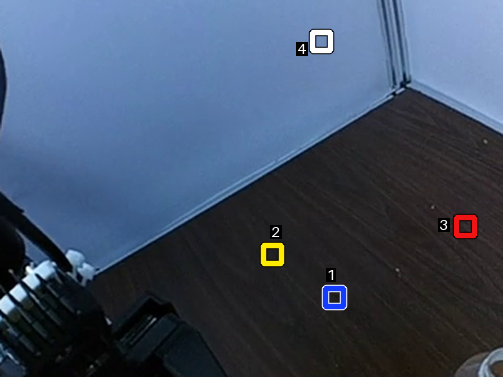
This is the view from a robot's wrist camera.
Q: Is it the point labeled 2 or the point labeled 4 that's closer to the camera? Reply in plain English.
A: Closer: the point labeled 2
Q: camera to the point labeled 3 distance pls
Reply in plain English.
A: Depth: 21.8 in.
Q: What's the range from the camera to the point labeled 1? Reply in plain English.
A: Around 21.1 in.
